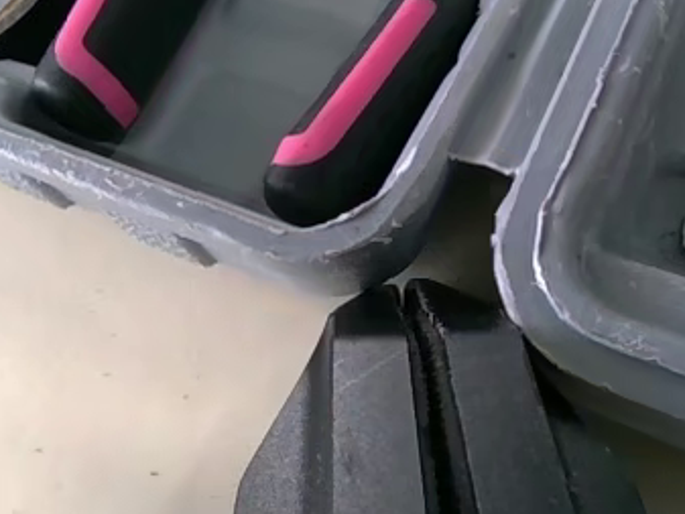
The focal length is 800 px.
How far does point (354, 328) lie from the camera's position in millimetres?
81

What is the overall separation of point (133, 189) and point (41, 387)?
0.110 ft

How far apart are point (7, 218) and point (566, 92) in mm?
85

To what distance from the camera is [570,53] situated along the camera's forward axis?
84mm

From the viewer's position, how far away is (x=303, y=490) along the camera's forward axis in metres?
0.063

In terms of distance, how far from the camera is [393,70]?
0.092 m

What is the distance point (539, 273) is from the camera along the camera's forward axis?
0.072 metres

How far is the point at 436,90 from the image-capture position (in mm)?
93

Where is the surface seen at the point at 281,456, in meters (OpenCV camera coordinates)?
(-0.005, 0.017, 0.068)

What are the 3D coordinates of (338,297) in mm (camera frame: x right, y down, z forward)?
(-1, 4, 91)

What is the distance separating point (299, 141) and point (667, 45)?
4.1 centimetres

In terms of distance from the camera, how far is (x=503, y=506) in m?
0.061

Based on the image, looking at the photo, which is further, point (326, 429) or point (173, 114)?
point (173, 114)

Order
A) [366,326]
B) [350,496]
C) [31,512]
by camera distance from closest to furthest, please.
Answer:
[350,496] → [366,326] → [31,512]

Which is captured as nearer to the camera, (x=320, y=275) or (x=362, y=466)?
(x=362, y=466)

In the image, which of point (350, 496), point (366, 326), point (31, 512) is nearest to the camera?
point (350, 496)

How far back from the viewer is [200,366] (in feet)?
0.349

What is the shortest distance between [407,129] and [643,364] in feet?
0.122

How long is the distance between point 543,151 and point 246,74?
5.1 centimetres

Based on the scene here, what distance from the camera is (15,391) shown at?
0.362 feet

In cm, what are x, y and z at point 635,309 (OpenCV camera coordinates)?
(2.6, 0.5, 7.2)

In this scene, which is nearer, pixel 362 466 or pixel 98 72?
pixel 362 466

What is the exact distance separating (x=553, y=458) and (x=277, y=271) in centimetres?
3.5
